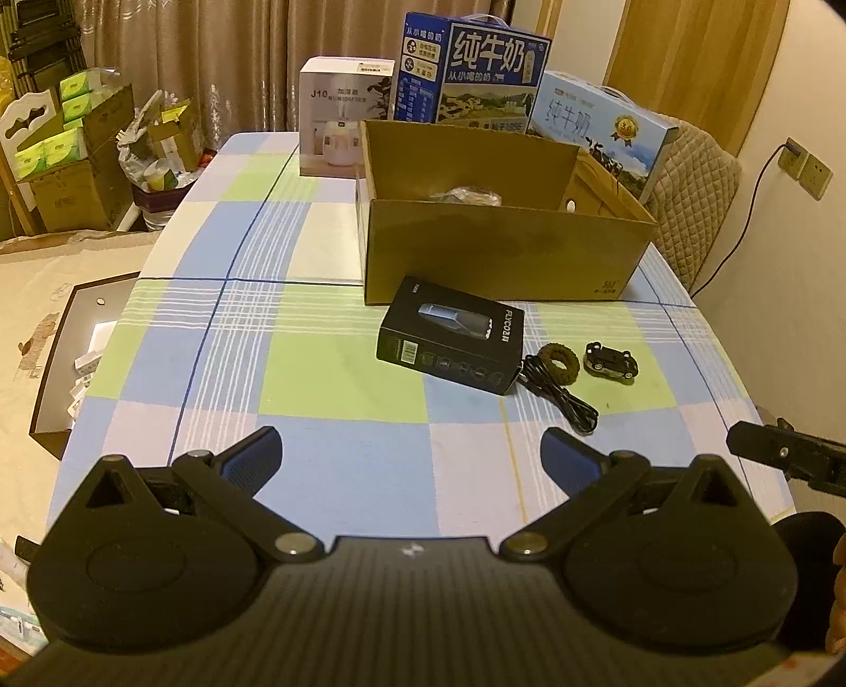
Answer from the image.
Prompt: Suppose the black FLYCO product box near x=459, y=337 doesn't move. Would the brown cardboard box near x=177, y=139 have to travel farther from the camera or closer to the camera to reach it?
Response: Closer

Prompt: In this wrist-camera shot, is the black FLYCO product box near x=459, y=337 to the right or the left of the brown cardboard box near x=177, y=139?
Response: Right

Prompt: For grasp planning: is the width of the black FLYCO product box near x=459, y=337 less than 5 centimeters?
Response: No

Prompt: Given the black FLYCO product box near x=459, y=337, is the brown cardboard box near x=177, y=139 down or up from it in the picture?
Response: Up

